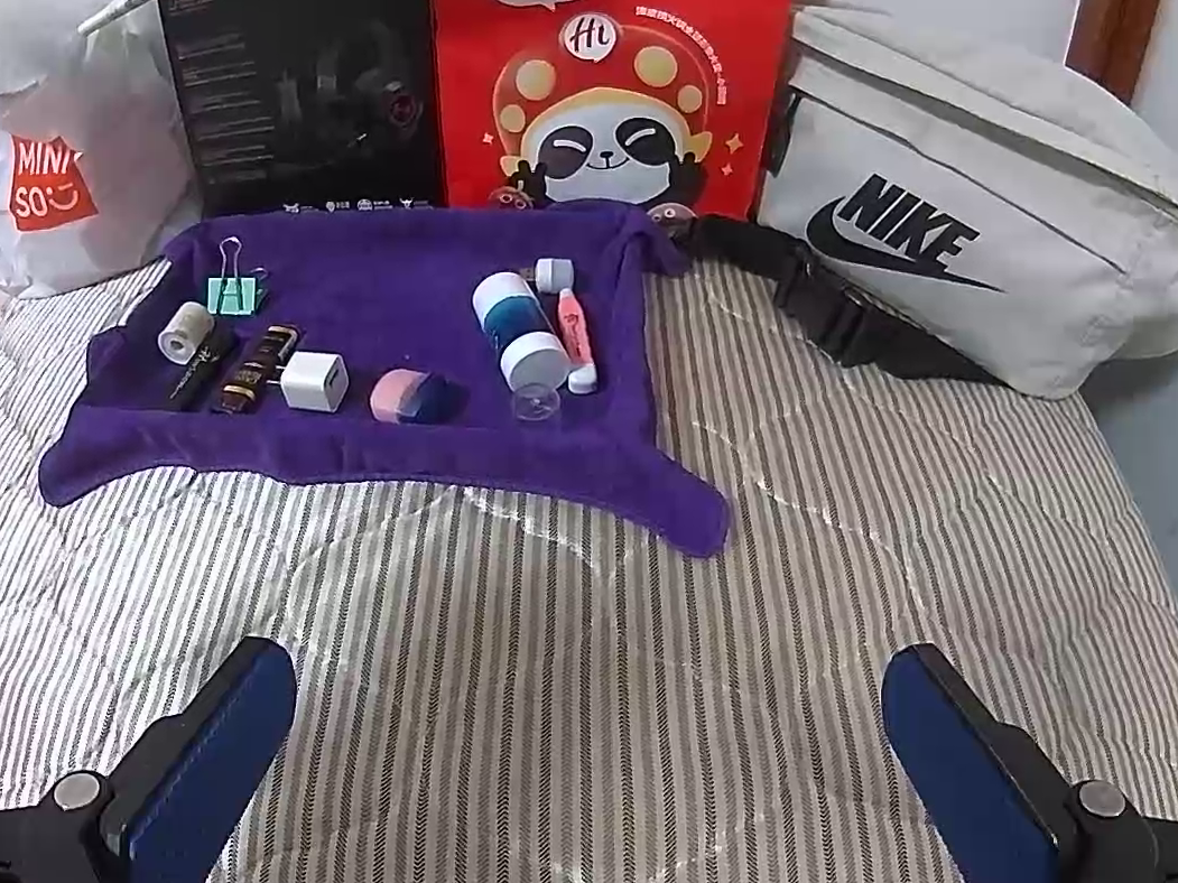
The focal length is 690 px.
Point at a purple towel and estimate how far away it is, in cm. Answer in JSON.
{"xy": [376, 449], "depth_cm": 32.5}
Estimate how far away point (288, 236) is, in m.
0.454
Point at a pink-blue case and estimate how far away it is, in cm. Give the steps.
Location: (411, 398)
Edges: (371, 392), (462, 404)
Span in the image = sqrt((462 - 371)^2 + (404 - 392)^2) = 92 px
Real span ≈ 5.1 cm
Depth = focal length * real span / span in the image = 690 * 5.1 / 92 = 38.2 cm
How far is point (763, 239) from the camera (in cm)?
46.4
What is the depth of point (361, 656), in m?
0.283
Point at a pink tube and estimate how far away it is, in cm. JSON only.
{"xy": [576, 334], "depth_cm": 40.0}
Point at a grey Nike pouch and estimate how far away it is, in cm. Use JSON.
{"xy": [980, 212], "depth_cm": 35.9}
